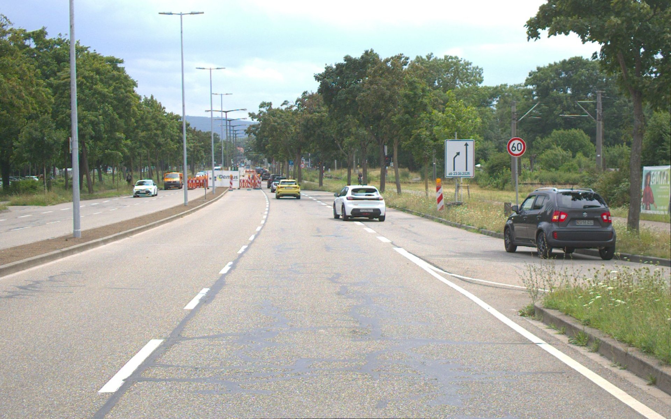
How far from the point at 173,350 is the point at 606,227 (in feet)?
54.9

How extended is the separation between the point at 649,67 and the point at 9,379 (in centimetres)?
2318

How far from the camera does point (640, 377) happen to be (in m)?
9.72

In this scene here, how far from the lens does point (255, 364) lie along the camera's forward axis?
33.8 ft

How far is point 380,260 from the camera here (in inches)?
956

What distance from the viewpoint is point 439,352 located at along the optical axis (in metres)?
11.0

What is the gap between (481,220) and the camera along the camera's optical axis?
42.1m

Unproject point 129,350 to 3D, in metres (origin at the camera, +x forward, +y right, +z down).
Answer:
(11.00, -1.87, 1.32)

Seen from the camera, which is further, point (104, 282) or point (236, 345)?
point (104, 282)

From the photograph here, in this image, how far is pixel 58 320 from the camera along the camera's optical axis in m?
13.4

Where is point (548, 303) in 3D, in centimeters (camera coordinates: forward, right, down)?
(1422, 256, 116)

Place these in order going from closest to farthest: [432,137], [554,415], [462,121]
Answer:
[554,415] → [462,121] → [432,137]

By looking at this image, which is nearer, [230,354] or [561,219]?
[230,354]

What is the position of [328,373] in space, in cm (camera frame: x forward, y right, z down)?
(965, -4, 135)

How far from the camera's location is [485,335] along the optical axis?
40.3 feet

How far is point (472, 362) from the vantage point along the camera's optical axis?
10413mm

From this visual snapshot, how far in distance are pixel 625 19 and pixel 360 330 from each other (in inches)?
657

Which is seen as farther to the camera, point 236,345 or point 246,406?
point 236,345

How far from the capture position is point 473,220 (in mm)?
43139

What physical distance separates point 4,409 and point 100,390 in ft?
3.11

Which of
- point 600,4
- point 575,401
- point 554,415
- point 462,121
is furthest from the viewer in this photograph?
point 462,121

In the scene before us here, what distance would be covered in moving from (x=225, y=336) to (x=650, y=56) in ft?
66.7

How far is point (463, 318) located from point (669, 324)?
383 cm
